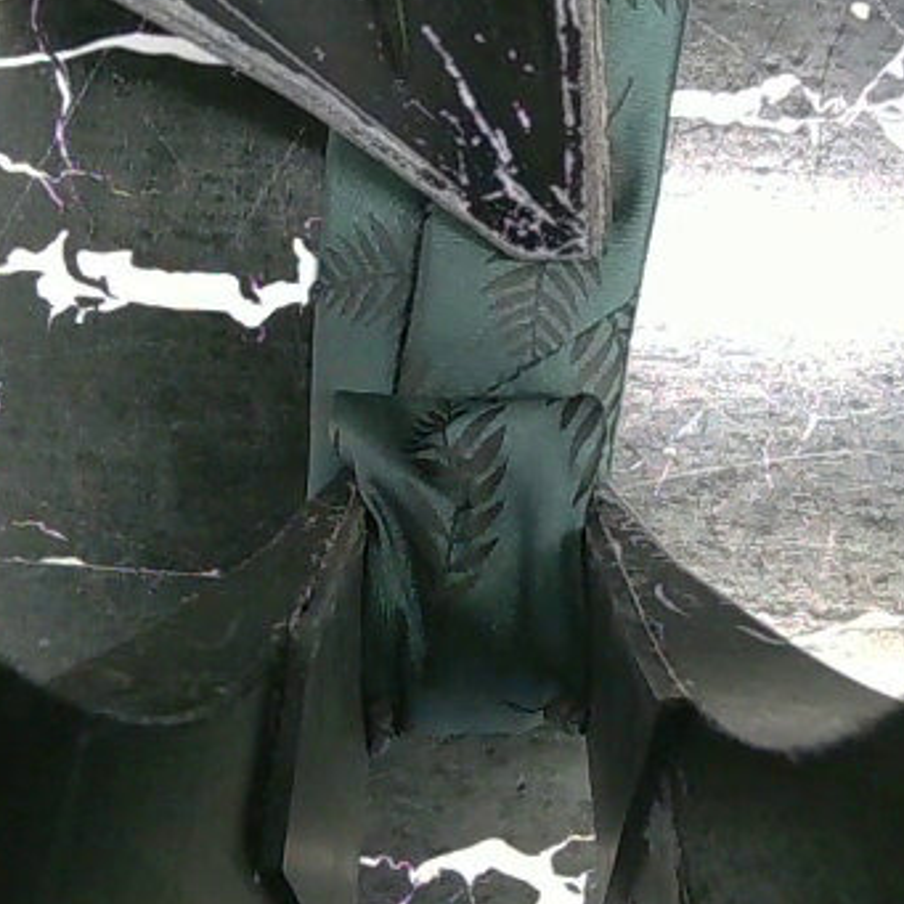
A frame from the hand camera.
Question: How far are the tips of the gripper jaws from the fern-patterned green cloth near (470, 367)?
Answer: 2.0 centimetres

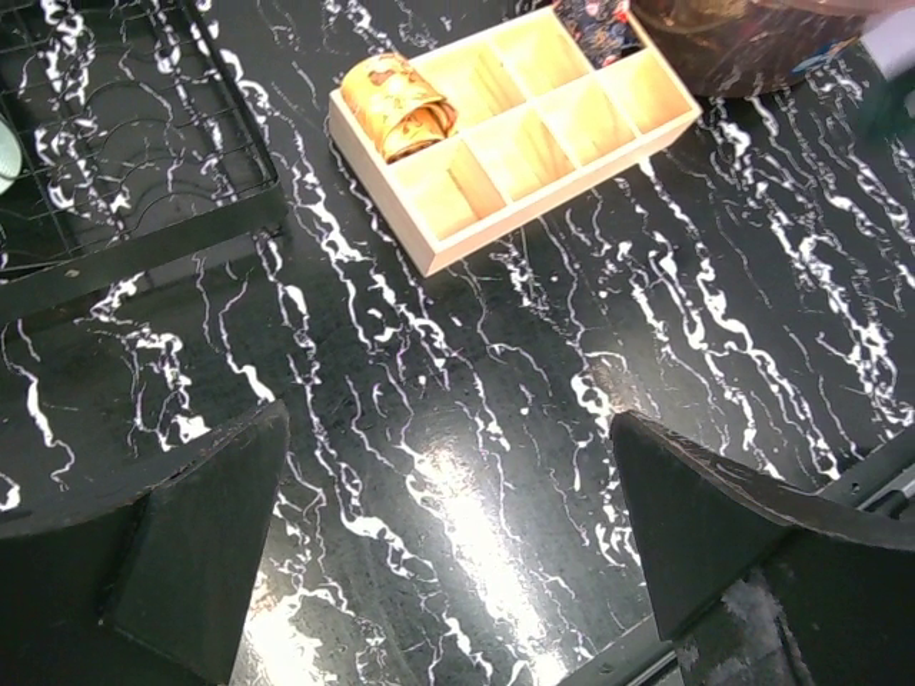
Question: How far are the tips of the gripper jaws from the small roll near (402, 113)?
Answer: 33.3 centimetres

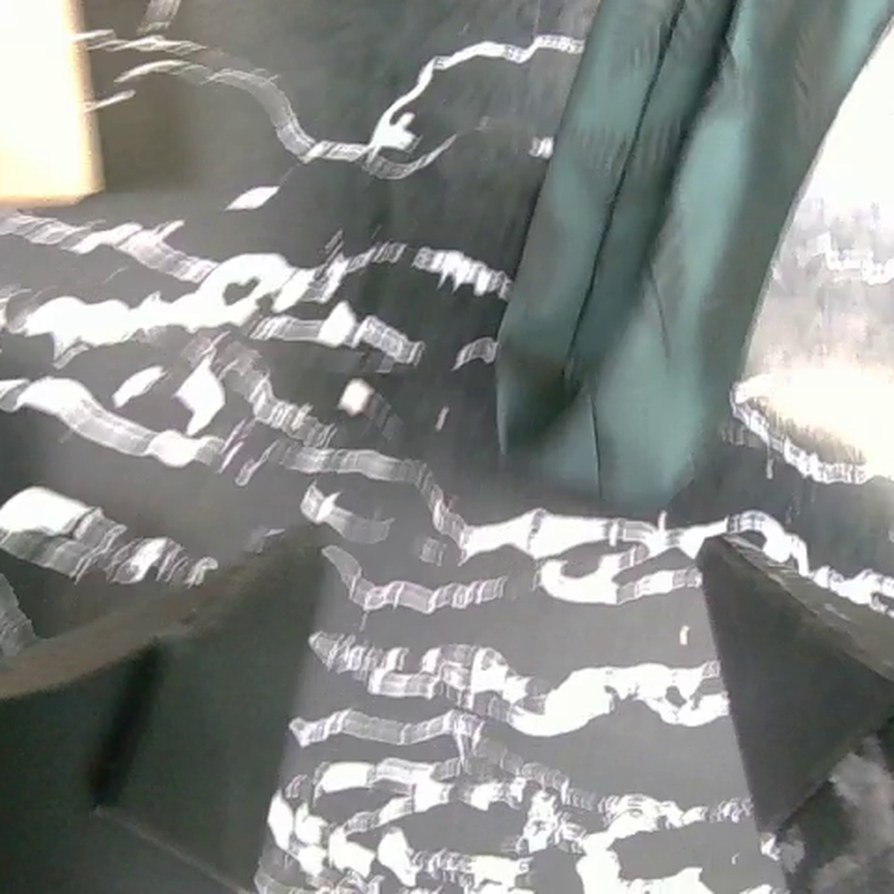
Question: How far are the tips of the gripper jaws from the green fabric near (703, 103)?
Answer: 11.3 centimetres

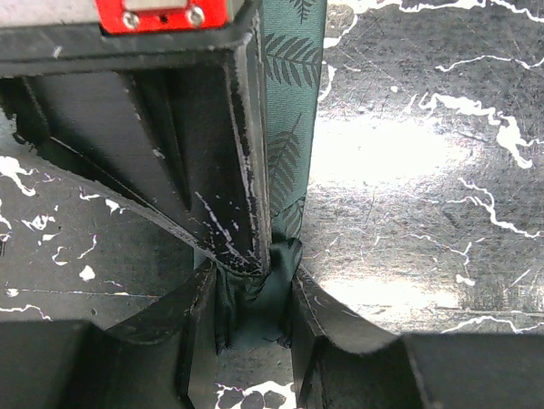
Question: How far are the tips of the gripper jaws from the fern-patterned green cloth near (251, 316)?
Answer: 2.5 centimetres

